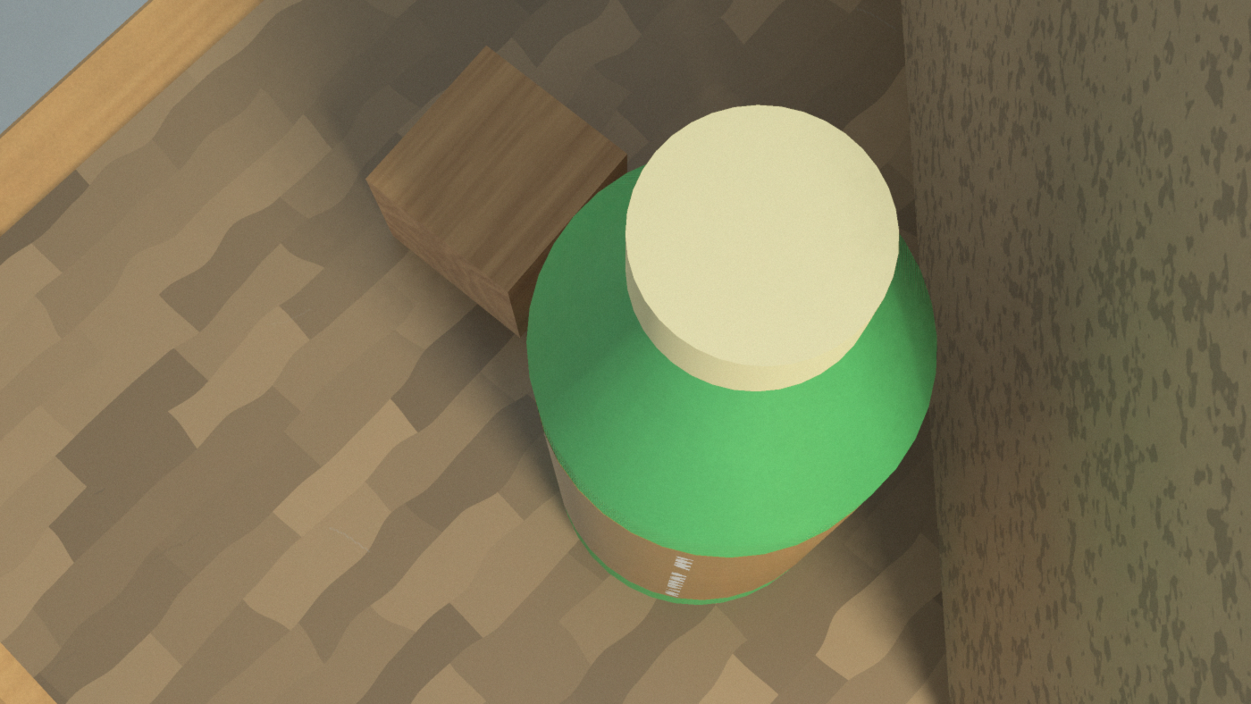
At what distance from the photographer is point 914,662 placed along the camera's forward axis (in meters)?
0.32

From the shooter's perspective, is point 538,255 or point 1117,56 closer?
point 1117,56

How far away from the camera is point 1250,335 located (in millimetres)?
161

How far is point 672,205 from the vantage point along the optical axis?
0.556ft

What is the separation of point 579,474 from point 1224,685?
8.6 cm

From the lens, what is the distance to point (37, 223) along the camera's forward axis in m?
0.34

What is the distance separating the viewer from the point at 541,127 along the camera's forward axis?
0.30 meters

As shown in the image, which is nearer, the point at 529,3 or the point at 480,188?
the point at 480,188

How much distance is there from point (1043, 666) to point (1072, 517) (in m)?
0.03

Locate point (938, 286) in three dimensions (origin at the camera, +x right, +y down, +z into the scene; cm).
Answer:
(6.4, -1.3, 31.6)

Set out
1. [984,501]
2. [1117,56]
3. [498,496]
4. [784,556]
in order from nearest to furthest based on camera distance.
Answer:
[1117,56]
[784,556]
[984,501]
[498,496]

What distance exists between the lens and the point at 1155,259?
0.19m

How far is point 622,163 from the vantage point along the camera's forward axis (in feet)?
1.00

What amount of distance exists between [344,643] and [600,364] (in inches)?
5.67

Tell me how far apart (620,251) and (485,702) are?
0.490 feet

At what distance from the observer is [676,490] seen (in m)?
0.20

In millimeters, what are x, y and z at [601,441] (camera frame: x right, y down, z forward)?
(-3, 12, 204)
